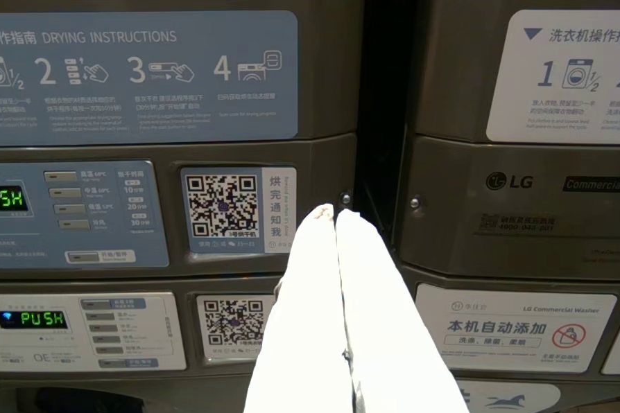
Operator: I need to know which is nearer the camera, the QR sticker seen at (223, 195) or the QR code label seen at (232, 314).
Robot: The QR sticker
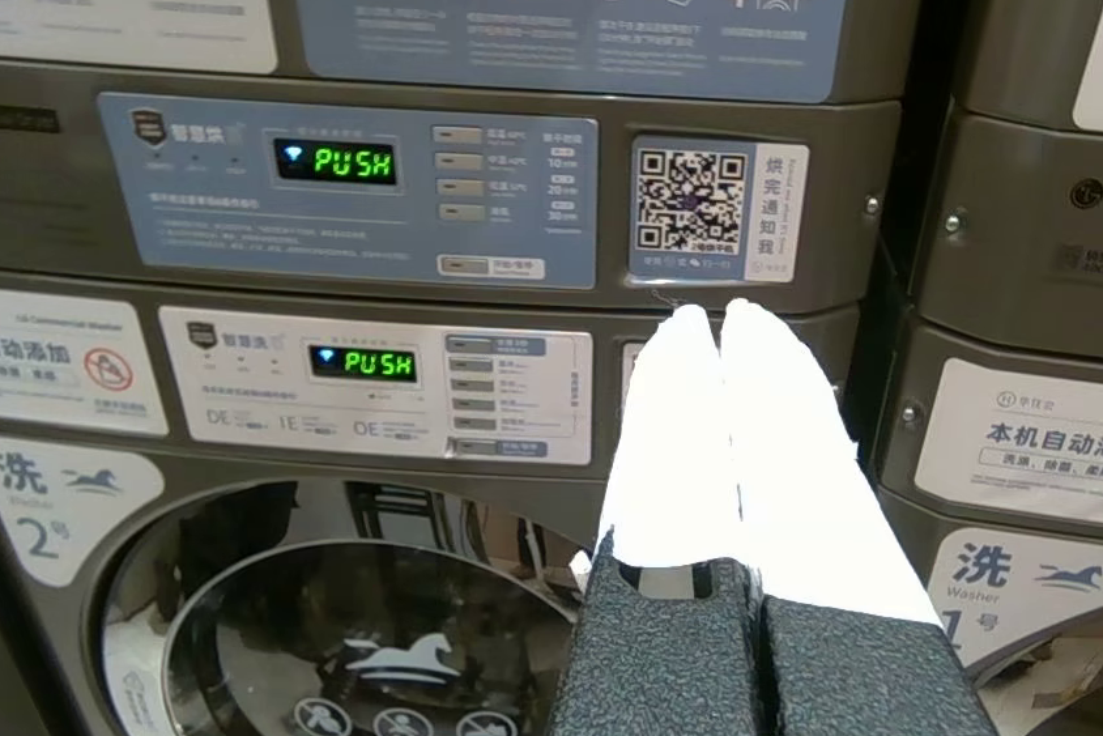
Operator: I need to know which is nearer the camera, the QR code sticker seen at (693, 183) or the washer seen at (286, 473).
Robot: The QR code sticker
